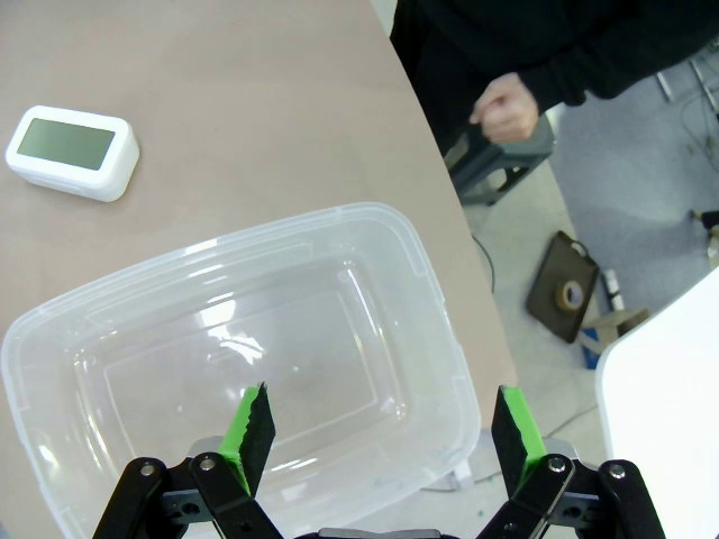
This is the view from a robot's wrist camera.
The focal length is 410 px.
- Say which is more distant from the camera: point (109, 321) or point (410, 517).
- Point (410, 517).
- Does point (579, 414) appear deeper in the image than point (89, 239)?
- Yes.
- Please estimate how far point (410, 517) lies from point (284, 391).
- Roughly 1239 mm.
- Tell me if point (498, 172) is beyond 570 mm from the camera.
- Yes.
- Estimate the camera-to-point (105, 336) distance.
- Roughly 311 mm.
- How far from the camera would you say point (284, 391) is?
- Roughly 348 mm.
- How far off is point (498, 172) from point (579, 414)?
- Roughly 1027 mm.
